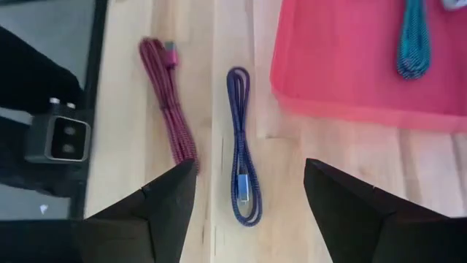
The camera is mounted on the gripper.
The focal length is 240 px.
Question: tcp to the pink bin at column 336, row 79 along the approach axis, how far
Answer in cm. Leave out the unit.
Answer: 14.3

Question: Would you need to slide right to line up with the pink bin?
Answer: yes

